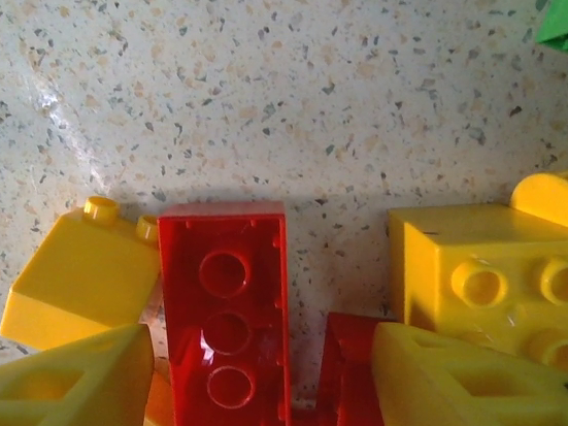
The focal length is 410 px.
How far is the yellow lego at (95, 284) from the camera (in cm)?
10.3
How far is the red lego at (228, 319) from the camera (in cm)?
10.5
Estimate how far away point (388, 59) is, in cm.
11.2
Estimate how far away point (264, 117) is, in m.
0.117
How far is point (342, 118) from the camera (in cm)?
11.6
